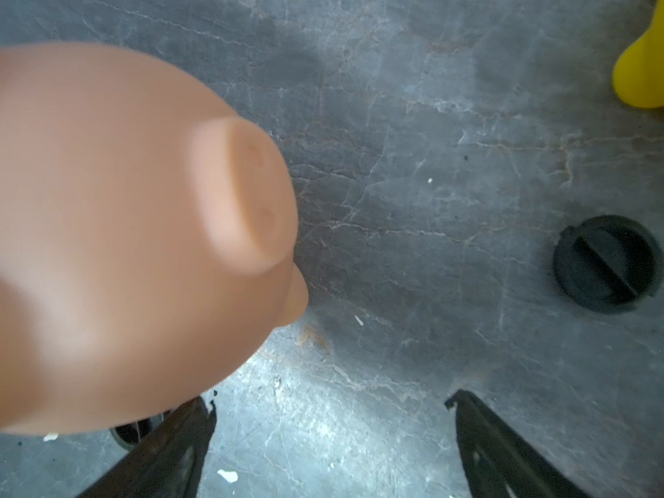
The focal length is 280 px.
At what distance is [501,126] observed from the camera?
0.422 feet

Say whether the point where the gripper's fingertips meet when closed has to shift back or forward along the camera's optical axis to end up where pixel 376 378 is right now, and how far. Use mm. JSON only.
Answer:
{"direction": "forward", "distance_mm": 40}

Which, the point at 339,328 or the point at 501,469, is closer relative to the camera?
the point at 501,469

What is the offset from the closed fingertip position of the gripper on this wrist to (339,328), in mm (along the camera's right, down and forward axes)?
(4, -13, 44)

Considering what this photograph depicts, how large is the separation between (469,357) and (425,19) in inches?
5.98

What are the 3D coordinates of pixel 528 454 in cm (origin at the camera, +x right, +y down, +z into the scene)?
(4.7, 4.5, 6.7)

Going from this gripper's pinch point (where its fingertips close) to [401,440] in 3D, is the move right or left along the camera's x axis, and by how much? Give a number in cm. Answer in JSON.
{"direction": "right", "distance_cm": 3.3}

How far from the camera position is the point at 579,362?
0.12m

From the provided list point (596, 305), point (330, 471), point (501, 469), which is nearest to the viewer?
point (501, 469)

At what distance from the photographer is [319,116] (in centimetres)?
14.3

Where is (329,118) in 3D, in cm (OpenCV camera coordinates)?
(-0.1, -6.3, 14.3)

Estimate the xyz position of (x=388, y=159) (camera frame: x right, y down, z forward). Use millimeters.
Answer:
(28, -41, 137)

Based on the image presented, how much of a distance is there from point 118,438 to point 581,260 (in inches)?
9.67

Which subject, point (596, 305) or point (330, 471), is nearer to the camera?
point (596, 305)

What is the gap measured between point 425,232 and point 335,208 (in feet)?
0.15

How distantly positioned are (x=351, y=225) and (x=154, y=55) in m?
0.15

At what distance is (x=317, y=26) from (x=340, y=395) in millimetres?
176

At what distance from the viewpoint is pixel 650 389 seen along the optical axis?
117 mm

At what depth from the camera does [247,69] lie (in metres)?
0.15

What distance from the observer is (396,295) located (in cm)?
13.5

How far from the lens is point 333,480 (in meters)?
0.14

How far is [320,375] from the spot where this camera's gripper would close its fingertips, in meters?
0.05

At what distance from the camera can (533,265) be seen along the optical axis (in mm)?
125

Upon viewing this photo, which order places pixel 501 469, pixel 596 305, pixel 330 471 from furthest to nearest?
1. pixel 330 471
2. pixel 596 305
3. pixel 501 469

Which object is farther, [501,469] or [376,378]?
[376,378]

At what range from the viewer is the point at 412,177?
5.32 inches

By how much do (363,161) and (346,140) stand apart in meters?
0.01
